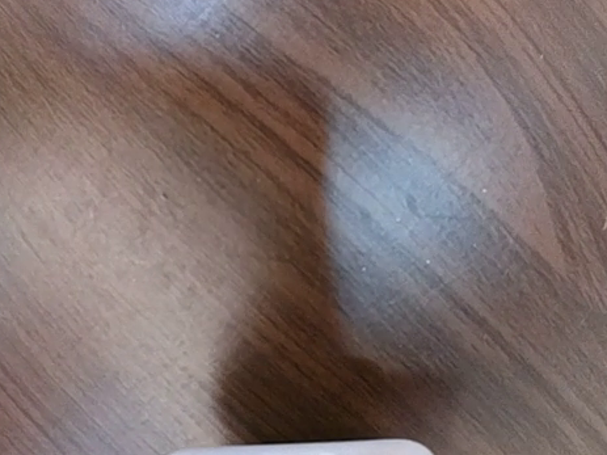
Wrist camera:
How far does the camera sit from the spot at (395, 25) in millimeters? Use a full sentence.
The spot at (395, 25) has a depth from the camera of 98 millimetres.
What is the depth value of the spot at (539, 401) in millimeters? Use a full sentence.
The distance from the camera to the spot at (539, 401) is 108 millimetres.
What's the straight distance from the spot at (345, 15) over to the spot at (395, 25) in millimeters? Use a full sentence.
The 3D distance between the spot at (345, 15) and the spot at (395, 25) comes to 12 millimetres.
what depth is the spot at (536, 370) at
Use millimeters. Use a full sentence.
The spot at (536, 370) lies at roughly 107 millimetres from the camera.
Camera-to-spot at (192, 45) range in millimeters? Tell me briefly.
The spot at (192, 45) sits 101 millimetres from the camera.
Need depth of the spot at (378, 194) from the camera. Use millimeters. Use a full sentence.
The spot at (378, 194) has a depth from the camera of 104 millimetres.
